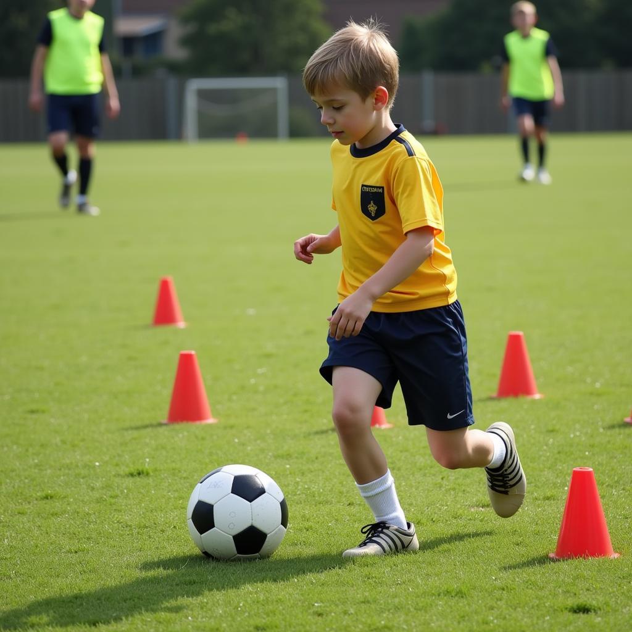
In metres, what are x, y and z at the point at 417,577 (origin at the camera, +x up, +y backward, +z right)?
(-0.85, -7.01, 0.33)

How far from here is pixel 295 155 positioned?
62.2m

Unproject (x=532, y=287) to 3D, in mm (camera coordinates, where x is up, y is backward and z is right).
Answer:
(242, -18594, 1865)

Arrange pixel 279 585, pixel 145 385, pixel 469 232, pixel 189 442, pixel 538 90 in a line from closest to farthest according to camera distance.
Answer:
pixel 279 585
pixel 189 442
pixel 145 385
pixel 469 232
pixel 538 90

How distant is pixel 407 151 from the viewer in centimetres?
734

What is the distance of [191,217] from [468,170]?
54.4 feet

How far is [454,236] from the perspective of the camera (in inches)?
995

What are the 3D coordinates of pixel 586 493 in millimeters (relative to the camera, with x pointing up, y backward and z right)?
(-587, -7129, 895)

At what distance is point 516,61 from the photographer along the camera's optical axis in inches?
1439

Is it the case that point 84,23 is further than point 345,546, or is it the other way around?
point 84,23

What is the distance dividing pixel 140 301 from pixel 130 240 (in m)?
7.50

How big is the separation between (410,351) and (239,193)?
30330 mm

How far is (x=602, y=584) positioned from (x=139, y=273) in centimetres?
1461

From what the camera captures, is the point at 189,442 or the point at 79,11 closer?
the point at 189,442

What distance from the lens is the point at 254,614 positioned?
21.1ft

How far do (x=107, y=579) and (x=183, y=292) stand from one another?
1187cm

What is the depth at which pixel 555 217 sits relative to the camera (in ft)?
93.2

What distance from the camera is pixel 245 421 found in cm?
1113

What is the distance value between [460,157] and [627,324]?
40280 millimetres

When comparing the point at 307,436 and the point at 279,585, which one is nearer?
the point at 279,585

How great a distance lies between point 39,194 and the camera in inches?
1449

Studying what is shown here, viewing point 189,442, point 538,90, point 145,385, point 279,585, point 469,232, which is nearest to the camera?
point 279,585

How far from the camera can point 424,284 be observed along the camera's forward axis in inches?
298
